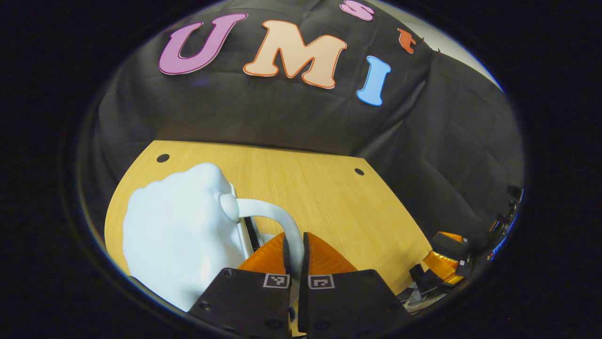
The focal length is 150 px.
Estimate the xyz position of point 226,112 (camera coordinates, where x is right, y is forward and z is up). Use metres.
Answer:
(-0.270, 0.460, 0.248)

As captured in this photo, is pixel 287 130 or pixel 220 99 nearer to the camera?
pixel 220 99

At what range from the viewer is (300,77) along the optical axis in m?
0.445

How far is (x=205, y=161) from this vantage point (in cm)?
46.2

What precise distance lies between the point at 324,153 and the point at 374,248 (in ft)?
1.829

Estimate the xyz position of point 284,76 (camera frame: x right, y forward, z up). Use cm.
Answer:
(-5.8, 42.4, 38.2)

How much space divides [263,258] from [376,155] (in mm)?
891

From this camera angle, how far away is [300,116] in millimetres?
564

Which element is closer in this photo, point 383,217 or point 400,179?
point 383,217

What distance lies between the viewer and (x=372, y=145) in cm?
78.1

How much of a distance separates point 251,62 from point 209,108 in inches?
9.18

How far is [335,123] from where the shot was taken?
2.081 feet

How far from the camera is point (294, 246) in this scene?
0.113 metres

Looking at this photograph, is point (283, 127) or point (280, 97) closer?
point (280, 97)

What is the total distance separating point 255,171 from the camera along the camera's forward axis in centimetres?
51.0

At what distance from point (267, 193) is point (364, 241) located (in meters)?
0.343

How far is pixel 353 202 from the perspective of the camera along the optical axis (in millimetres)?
524
